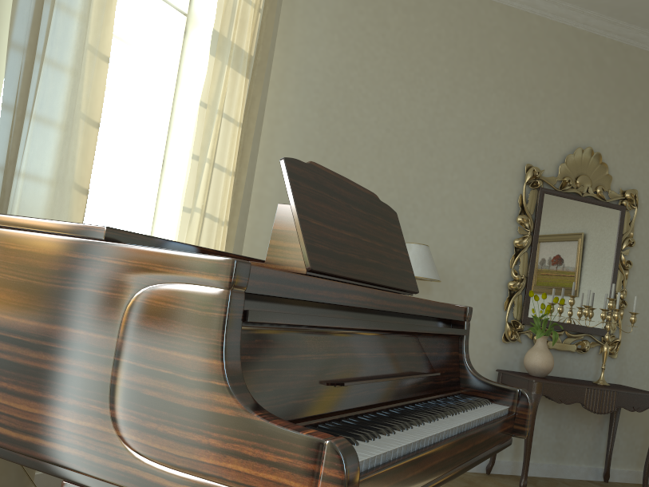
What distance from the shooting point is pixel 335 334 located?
5.07ft

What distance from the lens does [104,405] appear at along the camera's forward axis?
1.22 m

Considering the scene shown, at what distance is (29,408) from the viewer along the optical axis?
4.24 feet

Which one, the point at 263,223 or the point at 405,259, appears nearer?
the point at 405,259

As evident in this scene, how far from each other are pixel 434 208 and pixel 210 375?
4138 mm

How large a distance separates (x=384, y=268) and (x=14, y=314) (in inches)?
37.3

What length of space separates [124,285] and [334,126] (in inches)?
149

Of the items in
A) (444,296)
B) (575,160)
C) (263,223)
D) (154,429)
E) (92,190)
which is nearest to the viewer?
(154,429)

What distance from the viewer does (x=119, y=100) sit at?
400 cm

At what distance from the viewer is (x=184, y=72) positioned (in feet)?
14.4

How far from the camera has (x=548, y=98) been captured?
545 cm

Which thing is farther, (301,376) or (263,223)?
(263,223)

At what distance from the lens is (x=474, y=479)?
4934mm

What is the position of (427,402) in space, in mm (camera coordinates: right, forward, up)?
(295, 2014, -456)

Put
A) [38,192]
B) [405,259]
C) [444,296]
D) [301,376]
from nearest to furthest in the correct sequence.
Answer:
[301,376] → [405,259] → [38,192] → [444,296]

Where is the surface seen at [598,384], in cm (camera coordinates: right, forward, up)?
(202, 516, -104)

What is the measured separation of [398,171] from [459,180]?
1.60ft

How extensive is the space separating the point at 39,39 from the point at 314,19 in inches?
92.3

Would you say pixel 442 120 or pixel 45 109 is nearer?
pixel 45 109

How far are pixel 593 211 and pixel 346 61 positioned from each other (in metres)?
2.27

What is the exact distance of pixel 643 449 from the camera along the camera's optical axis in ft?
18.6

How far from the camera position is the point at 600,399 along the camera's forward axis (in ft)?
16.1

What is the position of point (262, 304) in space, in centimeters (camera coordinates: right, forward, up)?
(-12, 133, -11)
